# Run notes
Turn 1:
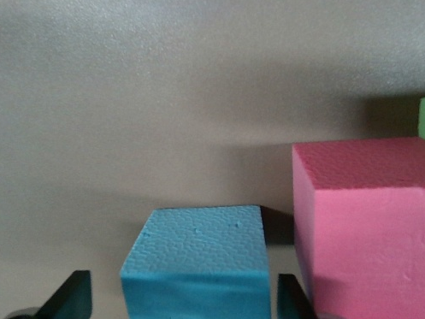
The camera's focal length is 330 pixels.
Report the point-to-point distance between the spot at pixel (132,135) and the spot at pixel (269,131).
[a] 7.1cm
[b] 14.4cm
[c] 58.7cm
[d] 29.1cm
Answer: a
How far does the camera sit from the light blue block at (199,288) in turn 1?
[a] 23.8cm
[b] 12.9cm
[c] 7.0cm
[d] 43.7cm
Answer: b
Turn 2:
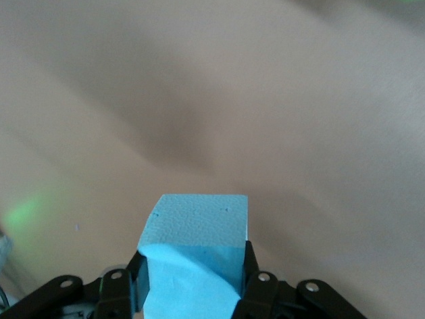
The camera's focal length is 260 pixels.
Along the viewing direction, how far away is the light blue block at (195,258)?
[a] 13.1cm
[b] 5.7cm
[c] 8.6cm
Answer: a
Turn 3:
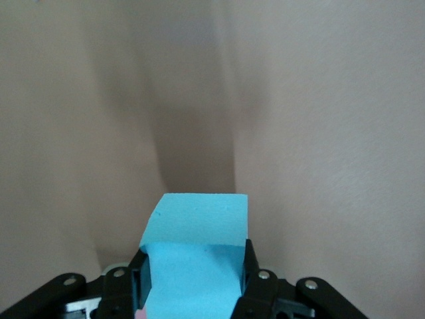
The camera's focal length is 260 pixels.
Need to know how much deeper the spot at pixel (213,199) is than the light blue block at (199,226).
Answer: 2.3cm.
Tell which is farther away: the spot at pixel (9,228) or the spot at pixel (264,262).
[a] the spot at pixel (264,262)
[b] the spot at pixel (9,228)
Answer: b
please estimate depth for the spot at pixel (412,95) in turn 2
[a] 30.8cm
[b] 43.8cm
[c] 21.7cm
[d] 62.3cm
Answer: c
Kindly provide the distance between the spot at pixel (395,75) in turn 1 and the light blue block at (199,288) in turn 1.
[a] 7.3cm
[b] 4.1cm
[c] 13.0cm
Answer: c
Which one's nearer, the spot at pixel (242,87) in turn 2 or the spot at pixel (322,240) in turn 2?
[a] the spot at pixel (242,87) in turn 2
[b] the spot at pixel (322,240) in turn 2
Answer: a
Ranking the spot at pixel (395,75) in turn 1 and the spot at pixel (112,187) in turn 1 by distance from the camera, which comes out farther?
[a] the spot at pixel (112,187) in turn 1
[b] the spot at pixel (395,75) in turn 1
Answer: a
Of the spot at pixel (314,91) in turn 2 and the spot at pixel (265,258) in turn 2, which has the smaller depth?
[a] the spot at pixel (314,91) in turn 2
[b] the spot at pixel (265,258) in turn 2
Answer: a
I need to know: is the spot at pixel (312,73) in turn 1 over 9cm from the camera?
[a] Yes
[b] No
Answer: a
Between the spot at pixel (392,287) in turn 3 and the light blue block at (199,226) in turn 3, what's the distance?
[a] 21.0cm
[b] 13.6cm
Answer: a
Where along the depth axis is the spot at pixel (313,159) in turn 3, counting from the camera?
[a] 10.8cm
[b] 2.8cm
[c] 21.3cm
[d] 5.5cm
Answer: c
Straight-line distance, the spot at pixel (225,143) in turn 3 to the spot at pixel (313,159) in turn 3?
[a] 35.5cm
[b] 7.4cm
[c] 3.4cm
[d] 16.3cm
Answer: b
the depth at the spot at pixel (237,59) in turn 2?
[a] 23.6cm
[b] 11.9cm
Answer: a
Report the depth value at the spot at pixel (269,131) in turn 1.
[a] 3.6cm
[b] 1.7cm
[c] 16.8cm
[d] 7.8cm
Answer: c
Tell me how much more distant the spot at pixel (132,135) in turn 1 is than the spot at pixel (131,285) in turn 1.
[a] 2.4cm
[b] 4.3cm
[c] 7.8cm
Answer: b
